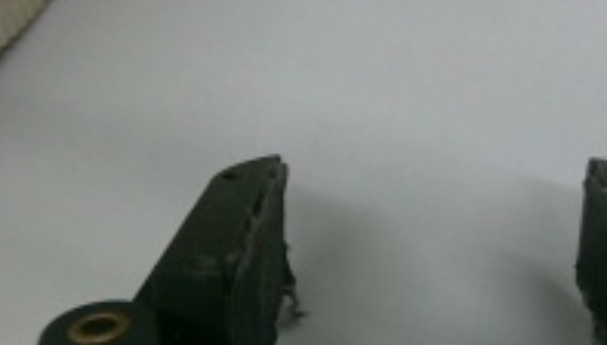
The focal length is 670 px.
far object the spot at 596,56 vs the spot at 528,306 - The spot at 596,56.
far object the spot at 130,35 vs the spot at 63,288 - The spot at 130,35.
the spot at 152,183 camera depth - 12 cm.
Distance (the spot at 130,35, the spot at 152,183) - 4 cm.
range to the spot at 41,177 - 13 cm.
